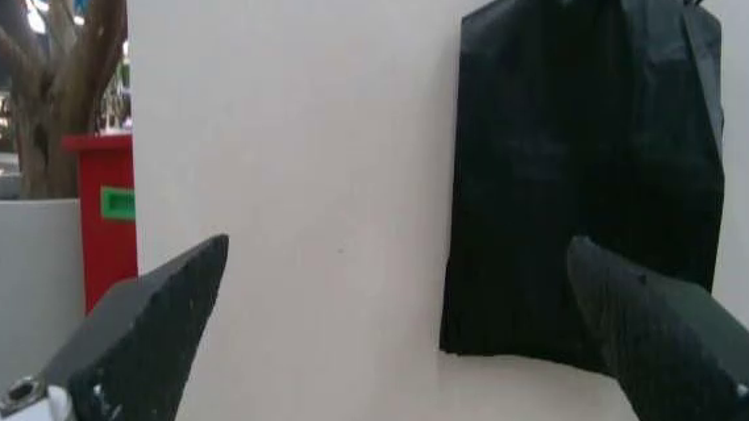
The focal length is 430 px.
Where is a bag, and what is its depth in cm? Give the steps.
Location: (591, 124)
Edge pixels: (457, 141), (721, 159)
Apparent span = √((721 - 457)² + (159 - 141)²) = 265 px
True span ≈ 29.6 cm
Distance from the camera = focal length × true span / apparent span = 430 × 29.6 / 265 = 48.0 cm
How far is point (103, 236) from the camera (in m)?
0.70
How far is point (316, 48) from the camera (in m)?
0.53
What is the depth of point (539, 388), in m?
0.60
